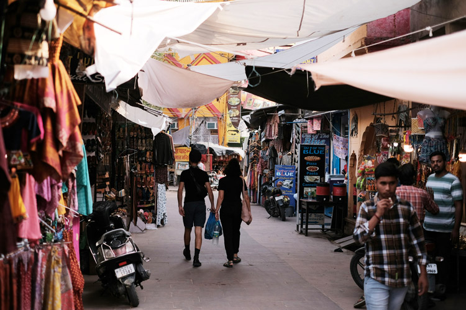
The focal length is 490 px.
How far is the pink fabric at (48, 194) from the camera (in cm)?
394.9
